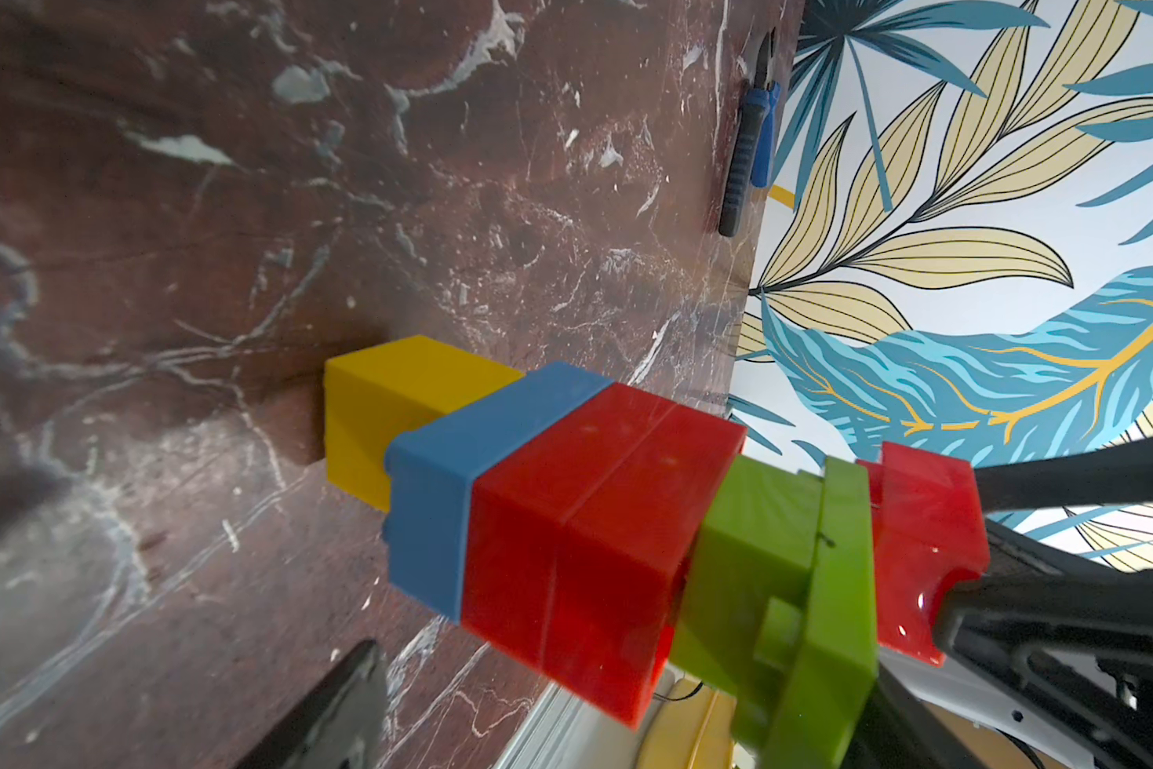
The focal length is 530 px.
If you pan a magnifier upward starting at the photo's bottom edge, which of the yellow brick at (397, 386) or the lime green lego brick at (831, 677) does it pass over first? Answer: The lime green lego brick
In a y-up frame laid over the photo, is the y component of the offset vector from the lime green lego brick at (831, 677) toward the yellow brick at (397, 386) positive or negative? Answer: Positive
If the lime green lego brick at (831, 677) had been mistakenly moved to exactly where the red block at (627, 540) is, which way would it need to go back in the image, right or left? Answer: Right
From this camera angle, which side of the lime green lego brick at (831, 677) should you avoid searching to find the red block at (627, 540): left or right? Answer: Right
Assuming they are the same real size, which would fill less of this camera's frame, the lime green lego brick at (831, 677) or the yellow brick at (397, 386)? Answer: The yellow brick
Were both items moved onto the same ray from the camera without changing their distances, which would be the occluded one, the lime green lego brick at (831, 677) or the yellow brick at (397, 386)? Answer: The yellow brick
